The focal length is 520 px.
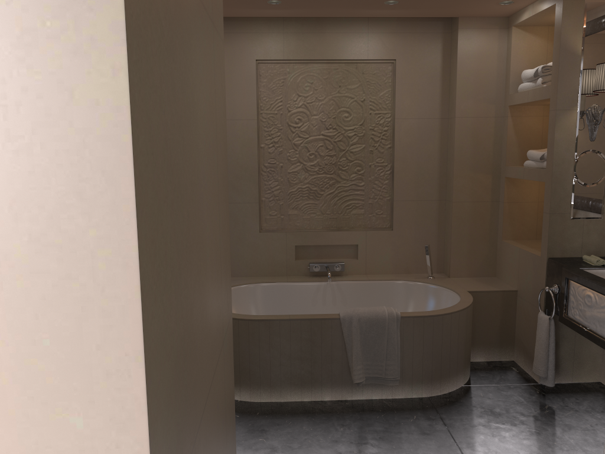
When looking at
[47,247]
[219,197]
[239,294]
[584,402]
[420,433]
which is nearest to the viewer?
[47,247]

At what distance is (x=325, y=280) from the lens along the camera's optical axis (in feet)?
13.4

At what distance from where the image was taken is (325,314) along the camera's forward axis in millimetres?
3249

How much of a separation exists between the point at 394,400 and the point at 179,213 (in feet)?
9.62

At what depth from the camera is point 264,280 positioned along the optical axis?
13.5ft

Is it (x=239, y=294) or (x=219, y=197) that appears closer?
(x=219, y=197)

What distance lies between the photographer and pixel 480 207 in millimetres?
4054

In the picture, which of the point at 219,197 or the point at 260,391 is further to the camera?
the point at 260,391

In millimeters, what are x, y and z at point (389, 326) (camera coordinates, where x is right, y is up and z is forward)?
(524, -603, 3171)

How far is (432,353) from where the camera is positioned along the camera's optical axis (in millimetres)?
3267

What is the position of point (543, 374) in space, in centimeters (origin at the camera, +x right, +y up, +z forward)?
(149, -91, 324)

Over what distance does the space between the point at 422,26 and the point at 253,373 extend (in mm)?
2812

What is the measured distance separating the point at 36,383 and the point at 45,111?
0.78 ft

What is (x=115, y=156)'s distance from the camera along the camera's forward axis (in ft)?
1.43

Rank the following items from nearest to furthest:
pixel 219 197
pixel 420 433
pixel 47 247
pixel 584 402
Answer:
pixel 47 247, pixel 219 197, pixel 420 433, pixel 584 402

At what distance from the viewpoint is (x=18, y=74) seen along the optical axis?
0.42 metres

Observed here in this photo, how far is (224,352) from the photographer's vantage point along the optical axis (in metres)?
1.11

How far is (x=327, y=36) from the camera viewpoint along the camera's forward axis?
396 cm

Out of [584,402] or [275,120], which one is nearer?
[584,402]

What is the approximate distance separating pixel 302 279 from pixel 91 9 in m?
3.74

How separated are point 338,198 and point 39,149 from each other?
378cm

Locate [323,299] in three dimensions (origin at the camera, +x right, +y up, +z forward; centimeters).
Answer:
(16, -56, 405)

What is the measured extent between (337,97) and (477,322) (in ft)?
6.51
